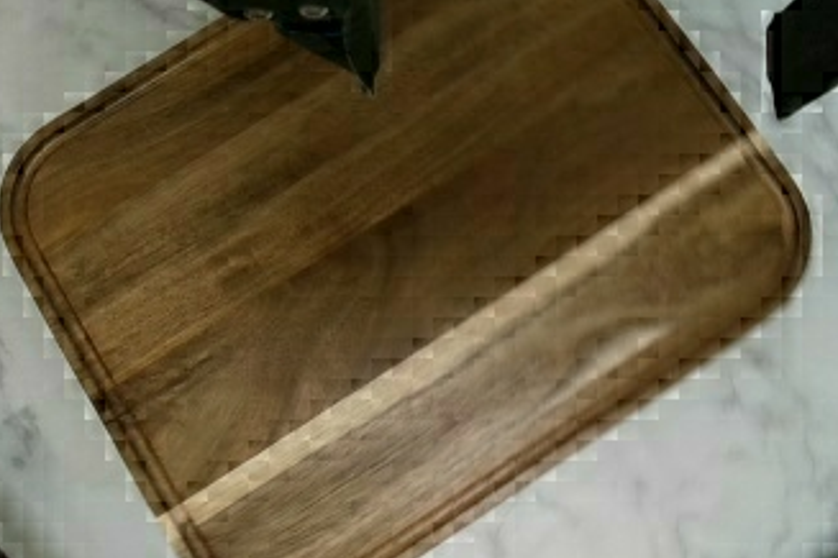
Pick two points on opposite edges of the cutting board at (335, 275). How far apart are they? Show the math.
True span ~ 39.2 cm
Endpoints: (103, 419), (696, 54)
Span in the image = sqrt((696 - 103)**2 + (419 - 54)**2) = 696 px
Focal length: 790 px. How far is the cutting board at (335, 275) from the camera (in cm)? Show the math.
Distance = focal length * true span / span in the image = 790 * 39.2 / 696 = 44.5 cm
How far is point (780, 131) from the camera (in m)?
0.470
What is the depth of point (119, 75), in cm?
46.6
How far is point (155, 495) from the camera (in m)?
0.418
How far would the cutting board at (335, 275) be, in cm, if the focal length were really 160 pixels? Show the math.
Distance = focal length * true span / span in the image = 160 * 39.2 / 696 = 9.0 cm
